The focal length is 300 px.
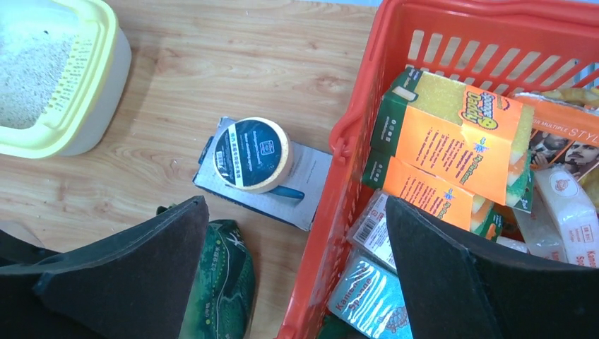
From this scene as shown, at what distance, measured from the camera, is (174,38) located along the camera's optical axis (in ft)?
1.837

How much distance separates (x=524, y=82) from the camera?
288 mm

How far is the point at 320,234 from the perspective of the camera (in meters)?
0.229

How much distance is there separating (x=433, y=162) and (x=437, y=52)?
0.346 ft

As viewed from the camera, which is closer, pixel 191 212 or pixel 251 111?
pixel 191 212

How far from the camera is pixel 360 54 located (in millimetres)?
503

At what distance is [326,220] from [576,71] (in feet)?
0.827

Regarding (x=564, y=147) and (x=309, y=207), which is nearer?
(x=564, y=147)

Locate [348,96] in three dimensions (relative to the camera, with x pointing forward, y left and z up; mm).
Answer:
(490, -84, 115)

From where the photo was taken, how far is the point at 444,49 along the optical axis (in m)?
0.285

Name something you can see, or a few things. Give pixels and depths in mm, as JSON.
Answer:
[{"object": "teal packet", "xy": [371, 296], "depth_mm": 322}, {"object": "grey card", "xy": [311, 173], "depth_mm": 435}, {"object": "round sponge", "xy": [252, 154], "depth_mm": 413}]

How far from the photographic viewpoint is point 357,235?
1.099ft

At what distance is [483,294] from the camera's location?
0.233 feet

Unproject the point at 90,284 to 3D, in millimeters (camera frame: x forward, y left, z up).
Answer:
(67, 46, -26)

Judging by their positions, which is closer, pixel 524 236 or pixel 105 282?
pixel 105 282

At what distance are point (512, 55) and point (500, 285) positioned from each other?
0.962 feet

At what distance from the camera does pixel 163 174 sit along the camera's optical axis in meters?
0.505

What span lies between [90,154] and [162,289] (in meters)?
0.539
